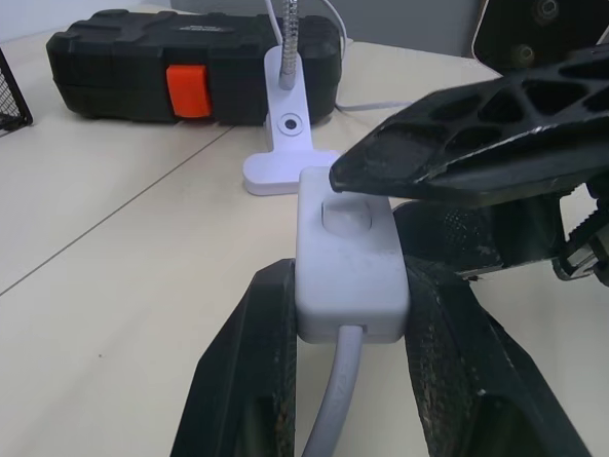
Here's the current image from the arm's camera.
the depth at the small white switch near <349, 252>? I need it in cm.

8.8 centimetres

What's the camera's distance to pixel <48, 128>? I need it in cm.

37.4 centimetres

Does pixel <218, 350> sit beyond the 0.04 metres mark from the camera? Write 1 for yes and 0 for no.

1

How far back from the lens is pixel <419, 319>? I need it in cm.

7.5 centimetres

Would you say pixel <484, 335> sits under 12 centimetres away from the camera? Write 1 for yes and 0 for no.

1

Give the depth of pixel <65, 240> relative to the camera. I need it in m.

0.253 metres

